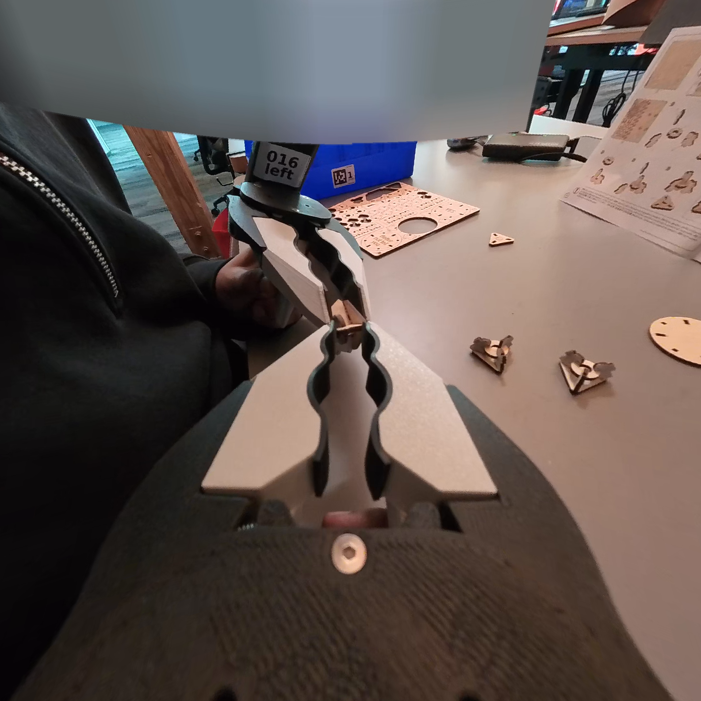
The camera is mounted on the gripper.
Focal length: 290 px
> How far are the spot at pixel (445, 417) and the spot at pixel (217, 459) from each other in meters? Reply in plain English.
Somewhere around 0.060 m.
> How far are the spot at pixel (563, 426) and the spot at pixel (596, 205) from each other in meters? Reply in plain English.
Somewhere around 0.336 m.
> How far are the spot at pixel (426, 376) and the spot at pixel (229, 310) from each other in meters? Reply in plain English.
Somewhere around 0.221 m.
> For the spot at pixel (426, 376) and the spot at pixel (229, 310), whose distance to the camera is larger? Reply in plain English.
The spot at pixel (229, 310) is the more distant one.
> Report the depth difference of the spot at pixel (596, 205) with respect to the spot at pixel (445, 417). Use meters. Reply in plain English.
By about 0.288 m.
> How much farther from the viewer is the spot at pixel (563, 426) than the spot at pixel (217, 459) in meters? Reply in plain English.
0.124 m.
